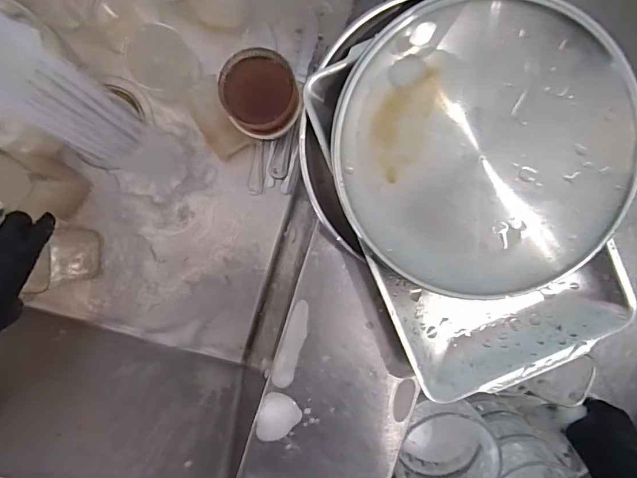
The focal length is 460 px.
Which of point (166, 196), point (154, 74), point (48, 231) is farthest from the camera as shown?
point (166, 196)

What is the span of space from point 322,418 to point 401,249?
4.99 inches

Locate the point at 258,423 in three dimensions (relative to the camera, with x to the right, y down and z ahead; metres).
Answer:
(-0.040, 0.122, 0.302)

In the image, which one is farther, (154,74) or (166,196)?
(166,196)

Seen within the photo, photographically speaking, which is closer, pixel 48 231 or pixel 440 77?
pixel 440 77

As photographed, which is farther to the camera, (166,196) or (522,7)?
(166,196)

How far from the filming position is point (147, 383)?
0.481 metres

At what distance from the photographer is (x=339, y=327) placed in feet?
0.998

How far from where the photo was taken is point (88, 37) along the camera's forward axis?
527mm

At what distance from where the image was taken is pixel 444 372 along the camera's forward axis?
0.941 ft

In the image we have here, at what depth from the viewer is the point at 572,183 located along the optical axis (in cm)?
27.1

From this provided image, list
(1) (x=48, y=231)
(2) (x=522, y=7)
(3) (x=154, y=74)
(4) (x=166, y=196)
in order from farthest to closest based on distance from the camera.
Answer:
(4) (x=166, y=196) > (3) (x=154, y=74) > (1) (x=48, y=231) > (2) (x=522, y=7)

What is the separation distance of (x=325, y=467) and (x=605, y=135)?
26.9 cm

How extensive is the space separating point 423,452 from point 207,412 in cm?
20.9

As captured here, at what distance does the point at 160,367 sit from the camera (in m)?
0.523

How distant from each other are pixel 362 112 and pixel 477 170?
0.251ft

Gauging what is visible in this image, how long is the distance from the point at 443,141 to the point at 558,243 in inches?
3.48

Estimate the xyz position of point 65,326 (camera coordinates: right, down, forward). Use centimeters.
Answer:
(-30.0, 10.3, 54.1)

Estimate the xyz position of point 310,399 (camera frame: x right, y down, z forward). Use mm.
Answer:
(-5, 107, 305)

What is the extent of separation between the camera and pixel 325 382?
305 mm

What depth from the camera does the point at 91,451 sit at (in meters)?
0.357

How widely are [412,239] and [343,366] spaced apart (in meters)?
0.098

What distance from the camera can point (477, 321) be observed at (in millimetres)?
295
